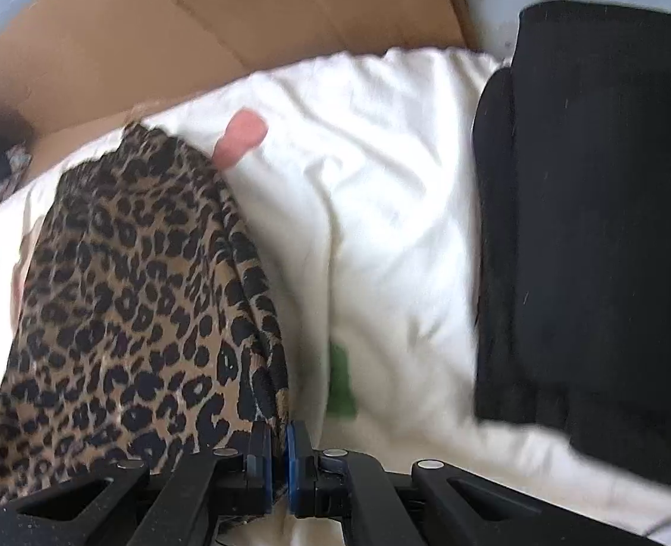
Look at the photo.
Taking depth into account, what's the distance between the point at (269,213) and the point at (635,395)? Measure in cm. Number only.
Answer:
25.4
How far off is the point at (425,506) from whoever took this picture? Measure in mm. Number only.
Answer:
74
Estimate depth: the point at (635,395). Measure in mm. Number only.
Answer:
152
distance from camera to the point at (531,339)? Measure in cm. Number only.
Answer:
18.7
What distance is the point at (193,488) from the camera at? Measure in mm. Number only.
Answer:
69
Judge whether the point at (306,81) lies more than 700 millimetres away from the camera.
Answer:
No.
